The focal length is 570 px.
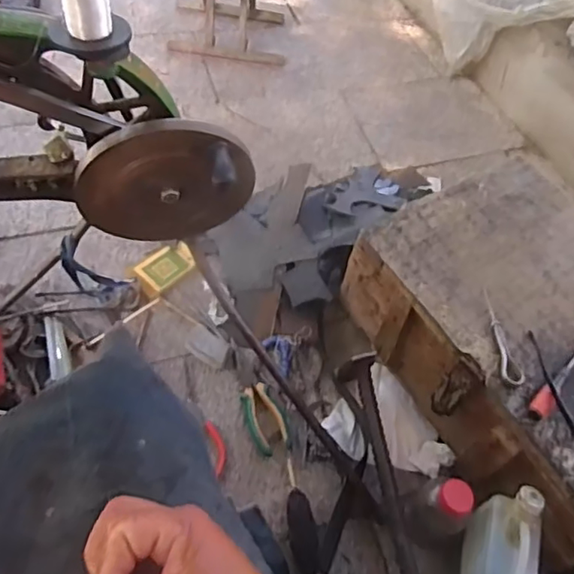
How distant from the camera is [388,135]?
4.229ft

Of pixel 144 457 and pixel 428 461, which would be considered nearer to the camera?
pixel 144 457

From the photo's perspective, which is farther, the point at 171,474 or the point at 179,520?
the point at 171,474

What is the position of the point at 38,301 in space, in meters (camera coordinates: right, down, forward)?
(-0.405, 0.017, 0.968)

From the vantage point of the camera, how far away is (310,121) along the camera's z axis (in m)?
1.28

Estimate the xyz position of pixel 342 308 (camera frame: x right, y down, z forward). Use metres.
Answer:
(0.100, 0.031, 1.015)

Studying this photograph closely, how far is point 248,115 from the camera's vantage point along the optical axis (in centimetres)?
128.6

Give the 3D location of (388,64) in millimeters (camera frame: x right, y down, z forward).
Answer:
(274, -596, 1457)

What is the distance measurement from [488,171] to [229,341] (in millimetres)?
512

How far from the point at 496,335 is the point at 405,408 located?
0.24m

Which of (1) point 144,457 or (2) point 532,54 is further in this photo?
(2) point 532,54

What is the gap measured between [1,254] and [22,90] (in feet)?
2.15

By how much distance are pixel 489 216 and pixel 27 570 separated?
28.80 inches

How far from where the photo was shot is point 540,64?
1241mm

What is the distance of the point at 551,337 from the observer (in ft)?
2.56

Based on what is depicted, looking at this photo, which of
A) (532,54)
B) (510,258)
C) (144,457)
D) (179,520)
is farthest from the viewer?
(532,54)

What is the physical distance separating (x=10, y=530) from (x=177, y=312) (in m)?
0.58

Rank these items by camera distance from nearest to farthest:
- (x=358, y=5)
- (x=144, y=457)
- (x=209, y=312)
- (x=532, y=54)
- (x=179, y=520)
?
(x=179, y=520)
(x=144, y=457)
(x=209, y=312)
(x=532, y=54)
(x=358, y=5)

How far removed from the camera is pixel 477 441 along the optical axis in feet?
2.56

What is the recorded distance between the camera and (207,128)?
515 mm

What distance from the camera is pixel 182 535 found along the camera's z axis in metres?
0.34

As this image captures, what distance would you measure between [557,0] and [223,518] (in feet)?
4.04

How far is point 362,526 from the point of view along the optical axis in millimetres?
860
